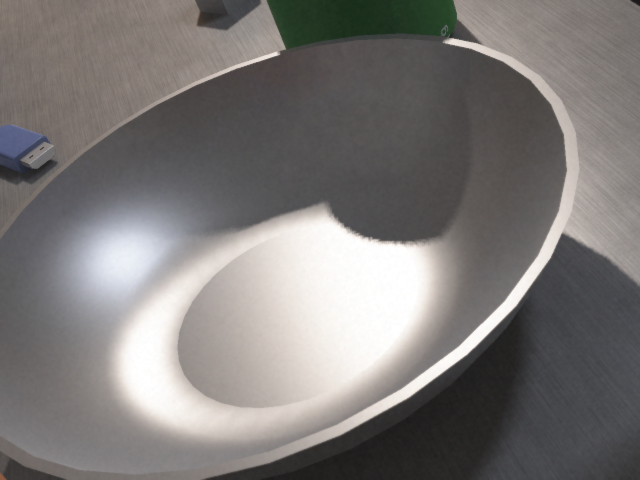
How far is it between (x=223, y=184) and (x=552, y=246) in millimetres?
150

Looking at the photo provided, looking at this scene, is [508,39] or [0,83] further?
[0,83]

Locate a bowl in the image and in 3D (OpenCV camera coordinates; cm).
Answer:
[278,259], at (-1.4, 0.6, 31.4)

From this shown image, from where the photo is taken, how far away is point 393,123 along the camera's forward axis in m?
0.322

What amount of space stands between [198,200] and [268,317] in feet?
0.208

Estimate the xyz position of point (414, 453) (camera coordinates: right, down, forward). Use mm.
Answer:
(24, 54, 241)

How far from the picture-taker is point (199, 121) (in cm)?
34.2

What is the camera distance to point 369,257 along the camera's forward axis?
29.9cm

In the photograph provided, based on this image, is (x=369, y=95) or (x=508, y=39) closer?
(x=369, y=95)

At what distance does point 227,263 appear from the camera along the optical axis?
32.1cm

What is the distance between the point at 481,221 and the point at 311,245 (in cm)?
6.0

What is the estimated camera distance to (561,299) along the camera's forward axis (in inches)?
10.41

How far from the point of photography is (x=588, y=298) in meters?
0.261

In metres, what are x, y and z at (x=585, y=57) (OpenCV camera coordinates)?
(0.097, -0.067, 0.351)

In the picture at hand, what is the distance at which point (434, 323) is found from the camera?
0.267 metres

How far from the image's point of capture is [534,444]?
0.760ft

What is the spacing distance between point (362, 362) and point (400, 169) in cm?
7.8

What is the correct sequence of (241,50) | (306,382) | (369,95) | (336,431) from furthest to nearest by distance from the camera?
(241,50) → (369,95) → (306,382) → (336,431)
